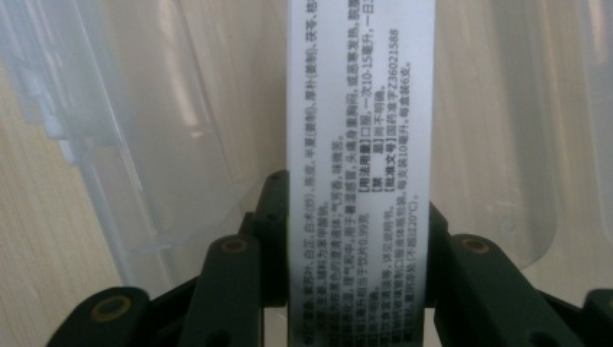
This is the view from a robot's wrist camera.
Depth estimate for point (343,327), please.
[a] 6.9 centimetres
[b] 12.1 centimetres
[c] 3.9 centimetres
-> a
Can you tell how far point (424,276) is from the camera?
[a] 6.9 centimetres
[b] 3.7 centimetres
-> a
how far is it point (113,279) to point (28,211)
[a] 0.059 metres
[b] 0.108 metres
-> a
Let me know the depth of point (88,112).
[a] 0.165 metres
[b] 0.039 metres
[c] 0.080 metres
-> a
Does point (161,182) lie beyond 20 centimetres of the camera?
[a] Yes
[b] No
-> b
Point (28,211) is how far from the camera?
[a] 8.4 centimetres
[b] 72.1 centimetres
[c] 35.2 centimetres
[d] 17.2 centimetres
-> d
